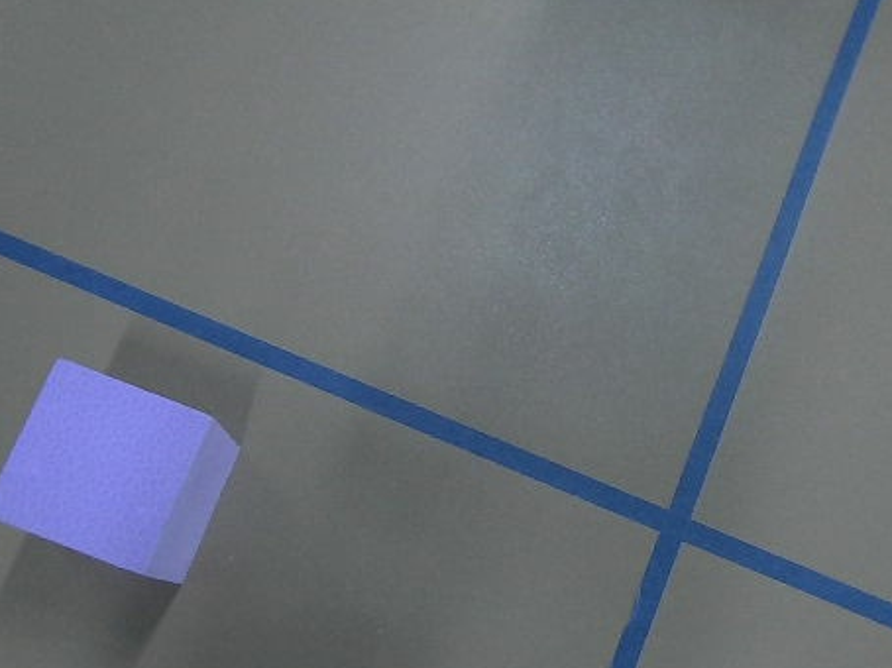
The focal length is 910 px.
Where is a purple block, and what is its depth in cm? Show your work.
Location: (114, 474)
Edge pixels: (82, 551), (147, 391)
Apparent size = sqrt((147 - 82)^2 + (551 - 391)^2) = 173 px
Physical size: about 6.0 cm
Depth = focal length * physical size / apparent size = 910 * 6.0 / 173 = 31.6 cm
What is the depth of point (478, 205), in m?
0.411
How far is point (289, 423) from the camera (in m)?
0.386
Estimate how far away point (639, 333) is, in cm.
40.2
